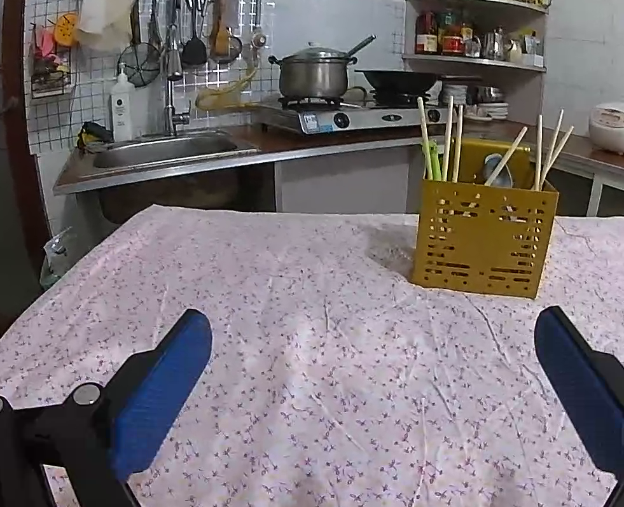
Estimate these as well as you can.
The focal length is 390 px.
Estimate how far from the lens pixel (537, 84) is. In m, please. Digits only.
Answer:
1.641
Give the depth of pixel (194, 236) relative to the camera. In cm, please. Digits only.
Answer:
55.4
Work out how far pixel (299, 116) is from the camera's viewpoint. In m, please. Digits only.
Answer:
1.124
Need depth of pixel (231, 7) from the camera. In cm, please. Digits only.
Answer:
126.8
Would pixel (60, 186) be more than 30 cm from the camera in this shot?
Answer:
yes
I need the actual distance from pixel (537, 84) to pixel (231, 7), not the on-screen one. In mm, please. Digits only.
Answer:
1533
